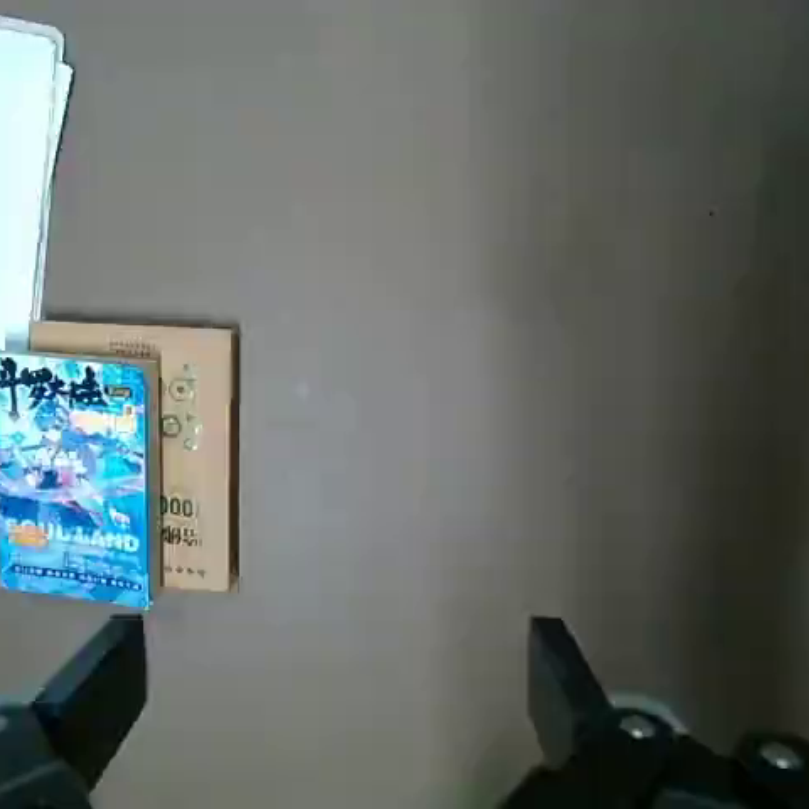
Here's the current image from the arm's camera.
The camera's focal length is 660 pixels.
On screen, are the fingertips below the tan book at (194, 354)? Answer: Yes.
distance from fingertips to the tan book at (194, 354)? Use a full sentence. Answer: Measured at the fingertips, my distance to the tan book at (194, 354) is 41.2 cm.
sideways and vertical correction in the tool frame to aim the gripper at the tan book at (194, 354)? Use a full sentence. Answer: The in-plane displacement from the gripper axis to the tan book at (194, 354) amounts to 14.5 cm left and 5.0 cm up.
